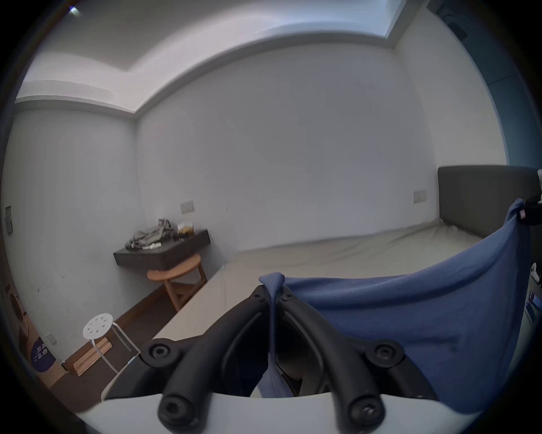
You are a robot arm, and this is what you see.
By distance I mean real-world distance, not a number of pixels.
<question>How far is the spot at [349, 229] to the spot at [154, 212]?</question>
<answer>2.08 m.</answer>
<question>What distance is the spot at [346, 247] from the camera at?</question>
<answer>1.05 m.</answer>
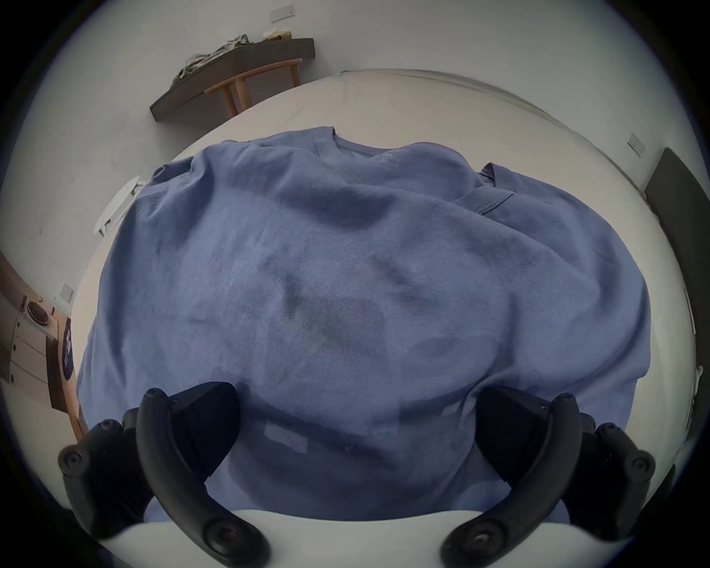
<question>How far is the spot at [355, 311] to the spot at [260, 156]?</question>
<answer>0.12 m.</answer>
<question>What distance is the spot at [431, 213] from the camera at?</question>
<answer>0.09 m.</answer>
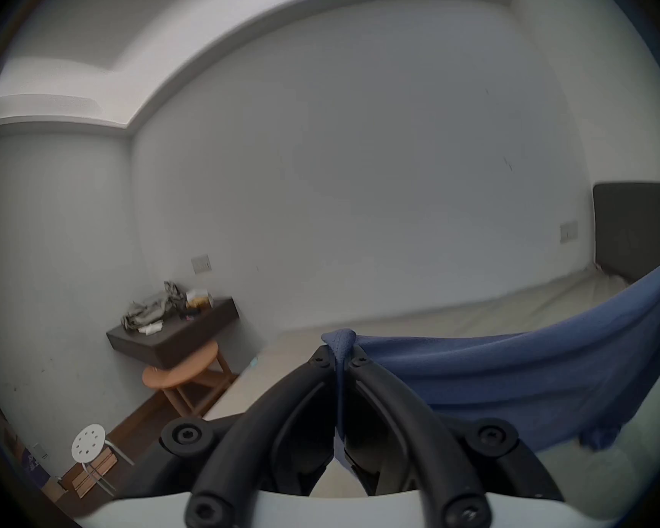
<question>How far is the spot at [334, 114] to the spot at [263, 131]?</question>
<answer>0.38 m.</answer>
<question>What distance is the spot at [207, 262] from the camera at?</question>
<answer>1.24 m.</answer>
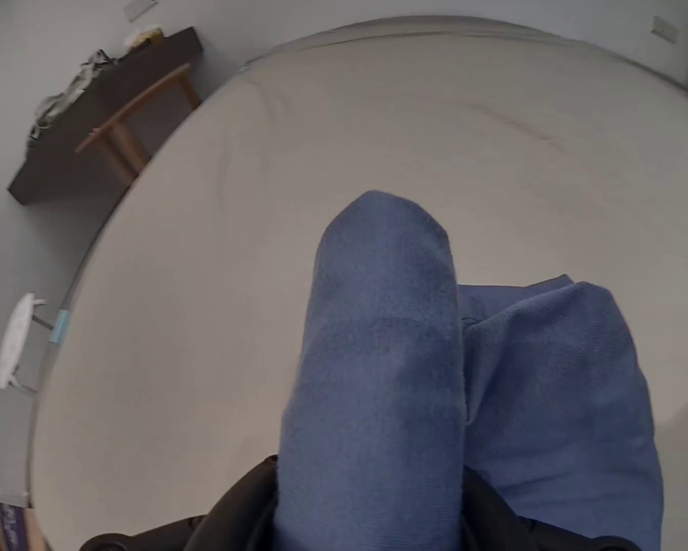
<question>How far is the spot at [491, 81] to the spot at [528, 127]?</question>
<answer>0.16 m.</answer>
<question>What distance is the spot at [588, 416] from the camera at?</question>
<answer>0.10 m.</answer>
